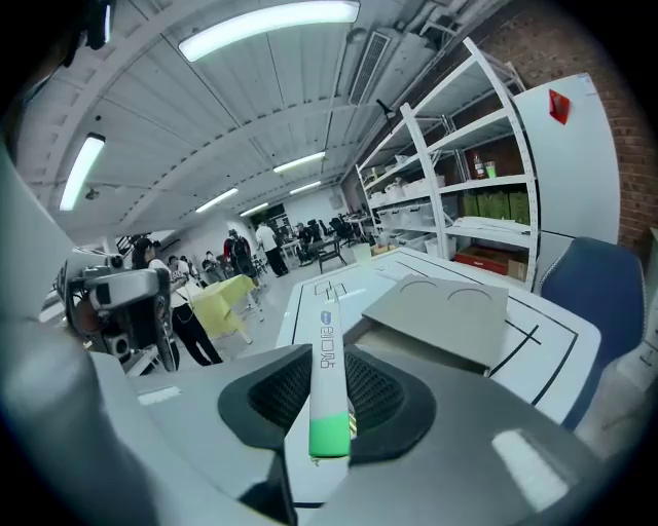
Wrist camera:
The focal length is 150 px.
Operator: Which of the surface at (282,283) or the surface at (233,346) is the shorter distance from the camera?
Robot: The surface at (233,346).
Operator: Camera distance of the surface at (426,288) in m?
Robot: 0.31 metres.
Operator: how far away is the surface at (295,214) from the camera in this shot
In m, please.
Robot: 5.07 metres.
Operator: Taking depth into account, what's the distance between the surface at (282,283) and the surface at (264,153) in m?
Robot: 3.05 metres.
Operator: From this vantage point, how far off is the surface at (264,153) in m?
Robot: 2.80 metres.
